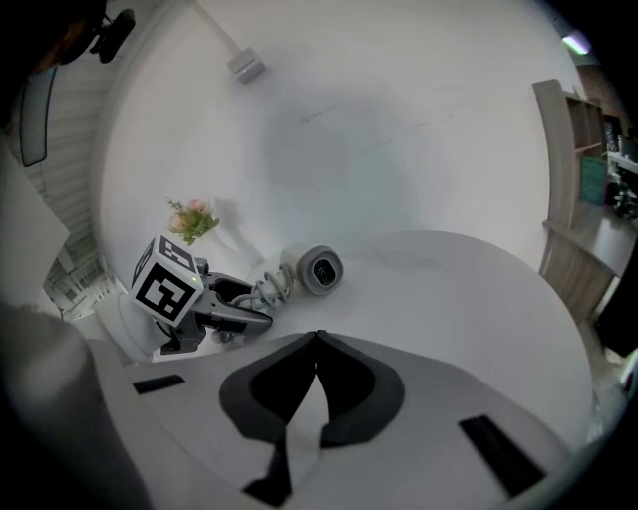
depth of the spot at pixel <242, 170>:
0.402 m
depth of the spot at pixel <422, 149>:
0.301 m
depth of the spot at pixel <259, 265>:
0.516 m
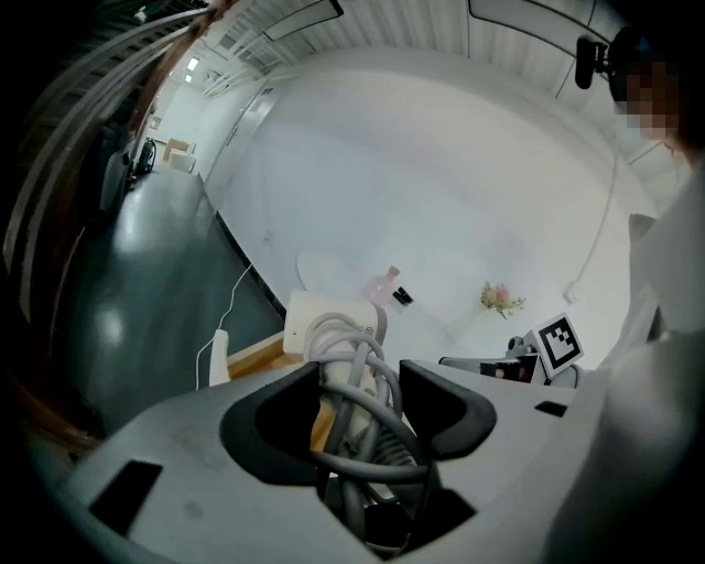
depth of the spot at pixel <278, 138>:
1.200 m
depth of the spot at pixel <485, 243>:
0.651 m
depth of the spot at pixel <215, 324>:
0.826 m
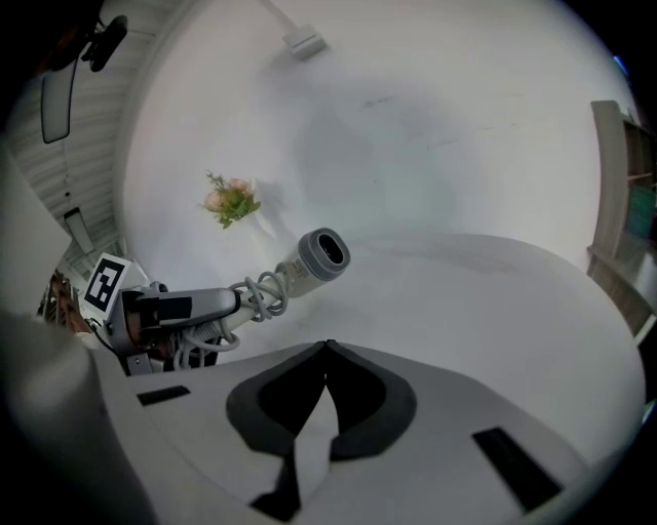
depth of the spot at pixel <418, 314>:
0.157 m
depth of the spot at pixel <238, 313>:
0.148 m
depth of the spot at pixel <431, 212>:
0.356 m
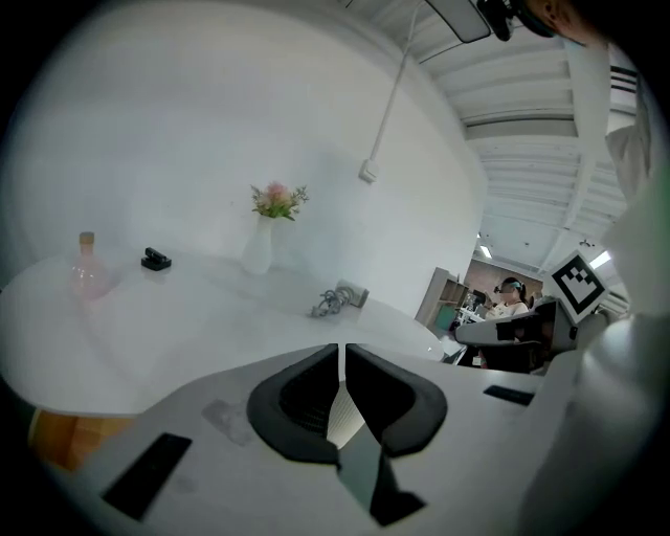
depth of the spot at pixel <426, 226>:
1.052 m
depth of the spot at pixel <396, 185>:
0.823 m
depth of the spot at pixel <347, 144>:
0.628 m
